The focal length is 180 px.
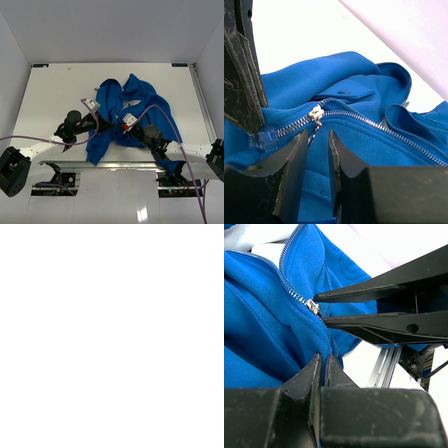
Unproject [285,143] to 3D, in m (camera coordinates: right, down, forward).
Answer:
(-0.041, 0.025, 0.144)

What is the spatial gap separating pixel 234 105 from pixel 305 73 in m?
0.139

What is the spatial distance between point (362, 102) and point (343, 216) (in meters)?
0.175

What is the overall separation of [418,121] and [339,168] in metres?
0.274

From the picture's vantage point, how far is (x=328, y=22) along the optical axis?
57.5 cm

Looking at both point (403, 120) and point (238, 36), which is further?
point (403, 120)

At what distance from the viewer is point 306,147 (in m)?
0.148

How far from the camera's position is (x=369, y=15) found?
0.643m

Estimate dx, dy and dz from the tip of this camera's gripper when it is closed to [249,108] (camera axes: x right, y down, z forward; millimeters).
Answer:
(-46, -21, -22)

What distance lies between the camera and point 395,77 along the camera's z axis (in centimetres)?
38.6

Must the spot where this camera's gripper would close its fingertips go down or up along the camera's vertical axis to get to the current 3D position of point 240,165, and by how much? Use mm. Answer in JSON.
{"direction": "down", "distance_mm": 24}

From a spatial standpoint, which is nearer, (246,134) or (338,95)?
(246,134)

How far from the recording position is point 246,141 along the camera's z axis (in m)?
0.150

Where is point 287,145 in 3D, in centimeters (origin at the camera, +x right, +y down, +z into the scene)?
(-2.9, 2.0, 10.7)

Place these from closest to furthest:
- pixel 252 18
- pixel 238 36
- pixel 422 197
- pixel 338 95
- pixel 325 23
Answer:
pixel 422 197
pixel 238 36
pixel 338 95
pixel 252 18
pixel 325 23

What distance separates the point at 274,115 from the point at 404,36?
0.583 meters

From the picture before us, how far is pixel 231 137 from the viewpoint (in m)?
0.152

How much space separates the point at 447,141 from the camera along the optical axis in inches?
14.42

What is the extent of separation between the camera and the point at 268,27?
0.445 m

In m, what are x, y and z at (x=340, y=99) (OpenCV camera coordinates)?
(0.006, -0.016, 0.233)

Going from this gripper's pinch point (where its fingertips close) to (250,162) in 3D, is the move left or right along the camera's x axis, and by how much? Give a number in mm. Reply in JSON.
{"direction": "left", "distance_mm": 54}

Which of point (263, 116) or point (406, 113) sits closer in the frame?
point (263, 116)

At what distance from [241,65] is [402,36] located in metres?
0.596

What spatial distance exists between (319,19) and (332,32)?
0.065m

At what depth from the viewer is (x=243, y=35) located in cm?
12.1

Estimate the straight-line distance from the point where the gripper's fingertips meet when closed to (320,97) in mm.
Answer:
97

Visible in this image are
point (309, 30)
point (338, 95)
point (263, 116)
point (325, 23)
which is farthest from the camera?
point (325, 23)
